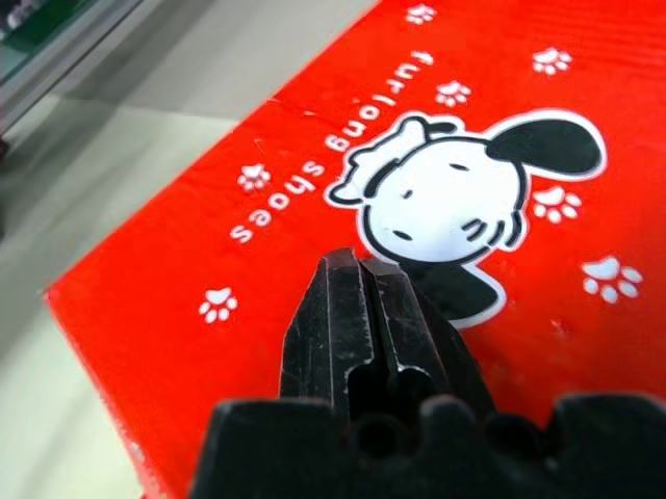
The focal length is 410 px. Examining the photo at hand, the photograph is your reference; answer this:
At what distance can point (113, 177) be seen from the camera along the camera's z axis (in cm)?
29.9

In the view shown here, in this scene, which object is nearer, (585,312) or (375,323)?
(375,323)

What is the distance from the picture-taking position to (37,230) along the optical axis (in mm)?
289

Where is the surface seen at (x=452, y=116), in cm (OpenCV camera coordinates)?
(4.5, -4.8, 14.9)

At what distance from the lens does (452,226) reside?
0.123 m

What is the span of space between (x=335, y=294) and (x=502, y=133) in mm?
97

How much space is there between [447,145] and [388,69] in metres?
0.051

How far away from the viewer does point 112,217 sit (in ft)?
0.885

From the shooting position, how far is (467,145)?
0.140 metres

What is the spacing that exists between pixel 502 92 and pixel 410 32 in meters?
0.055

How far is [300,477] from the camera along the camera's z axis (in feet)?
0.161

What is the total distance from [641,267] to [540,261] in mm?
24

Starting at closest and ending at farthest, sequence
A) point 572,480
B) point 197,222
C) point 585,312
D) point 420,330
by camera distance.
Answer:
point 572,480 → point 420,330 → point 585,312 → point 197,222

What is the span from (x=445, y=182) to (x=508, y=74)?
2.29 inches

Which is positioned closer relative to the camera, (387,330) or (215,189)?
(387,330)

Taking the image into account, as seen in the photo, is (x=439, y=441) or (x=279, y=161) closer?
(x=439, y=441)

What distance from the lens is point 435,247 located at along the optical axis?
0.120 meters

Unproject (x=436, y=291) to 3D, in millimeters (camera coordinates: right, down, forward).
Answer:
(29, 11, 112)

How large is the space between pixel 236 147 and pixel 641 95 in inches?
5.75

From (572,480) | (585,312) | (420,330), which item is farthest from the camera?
(585,312)

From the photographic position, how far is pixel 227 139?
0.169 metres

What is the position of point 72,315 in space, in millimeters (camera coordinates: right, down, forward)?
(-84, 22, 132)

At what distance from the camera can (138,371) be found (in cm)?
11.5
